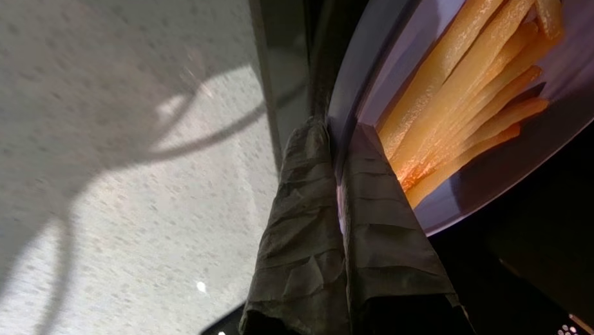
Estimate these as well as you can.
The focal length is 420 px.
[INFO] depth at the fries at (460, 90) (meters): 0.158
[INFO] Euclidean distance the fries at (460, 90) to the point at (167, 110) (meters): 0.124
[INFO] the point at (207, 184) observed depth (meters): 0.238
[INFO] estimated depth of the point at (167, 110) (meters): 0.189
[INFO] closer one (the point at (165, 128), the point at (111, 313)): point at (165, 128)
